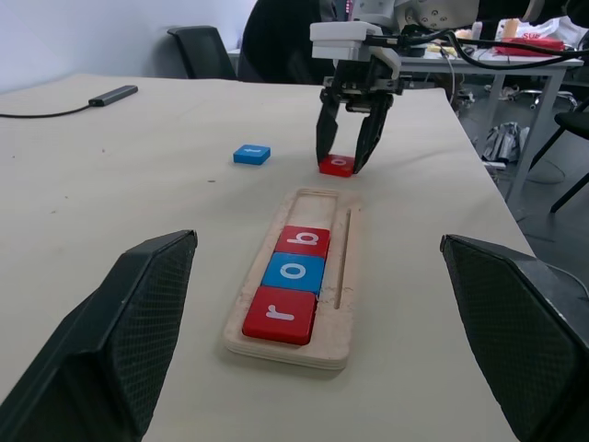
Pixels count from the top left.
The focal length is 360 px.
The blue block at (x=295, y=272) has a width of 3.5 cm.
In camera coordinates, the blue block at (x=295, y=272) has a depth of 22.8 cm.
